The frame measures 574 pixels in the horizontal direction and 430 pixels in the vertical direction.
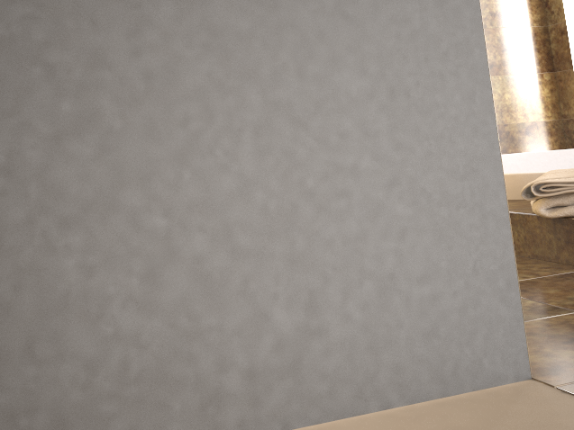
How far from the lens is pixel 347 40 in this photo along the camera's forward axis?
3.89 ft

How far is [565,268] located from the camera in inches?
85.2

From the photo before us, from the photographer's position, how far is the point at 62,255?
105cm

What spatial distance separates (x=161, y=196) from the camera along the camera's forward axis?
1.10 m

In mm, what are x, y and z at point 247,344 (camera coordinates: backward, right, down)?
(-1153, -56, 170)

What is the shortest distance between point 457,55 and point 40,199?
68 cm

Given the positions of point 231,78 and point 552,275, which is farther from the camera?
point 552,275

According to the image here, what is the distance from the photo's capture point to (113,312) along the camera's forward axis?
1.08 m

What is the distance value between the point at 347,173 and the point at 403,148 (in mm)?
102

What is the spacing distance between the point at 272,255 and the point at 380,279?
0.57ft

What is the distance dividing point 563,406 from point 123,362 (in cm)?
60

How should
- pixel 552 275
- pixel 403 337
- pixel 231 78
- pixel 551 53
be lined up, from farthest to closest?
pixel 551 53 → pixel 552 275 → pixel 403 337 → pixel 231 78

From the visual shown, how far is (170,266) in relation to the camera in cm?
111

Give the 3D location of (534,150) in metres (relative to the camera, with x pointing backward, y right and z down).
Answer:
(-5.94, 1.83, -0.48)

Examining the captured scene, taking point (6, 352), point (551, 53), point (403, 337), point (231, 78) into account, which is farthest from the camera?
point (551, 53)

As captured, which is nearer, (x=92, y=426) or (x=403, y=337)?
(x=92, y=426)

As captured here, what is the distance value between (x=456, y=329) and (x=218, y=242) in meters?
0.40

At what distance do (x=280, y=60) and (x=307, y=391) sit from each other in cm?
46

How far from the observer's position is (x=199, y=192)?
3.66 feet

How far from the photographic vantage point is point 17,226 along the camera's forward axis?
1.03 m

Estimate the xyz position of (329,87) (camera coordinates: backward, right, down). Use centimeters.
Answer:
(-118, 7, -19)

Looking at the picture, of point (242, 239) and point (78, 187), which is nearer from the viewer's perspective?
point (78, 187)

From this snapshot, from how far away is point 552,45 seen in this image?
19.5 feet
